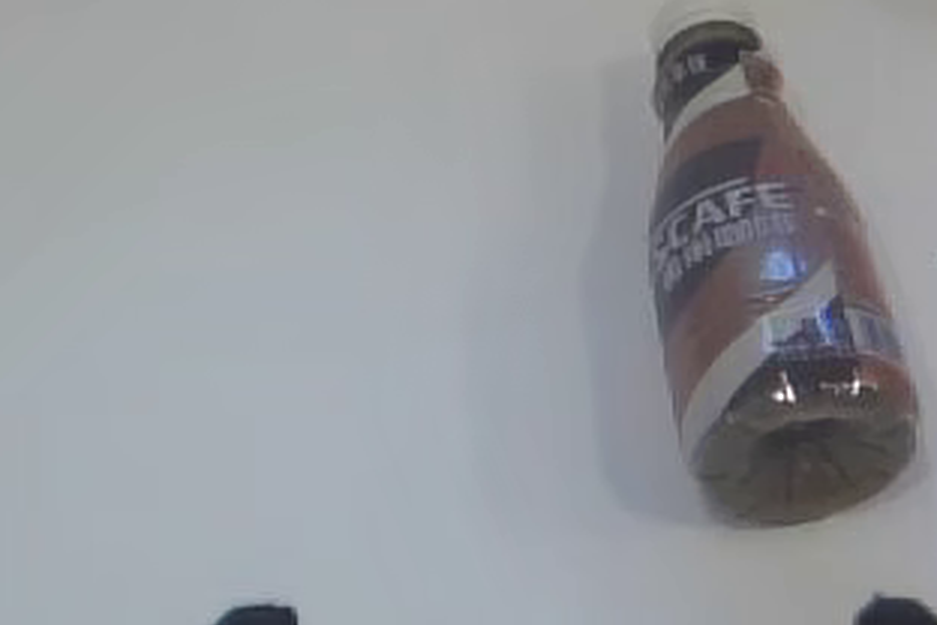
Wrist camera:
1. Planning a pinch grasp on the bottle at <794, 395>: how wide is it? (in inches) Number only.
2.1
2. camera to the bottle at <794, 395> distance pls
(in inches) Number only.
13.2
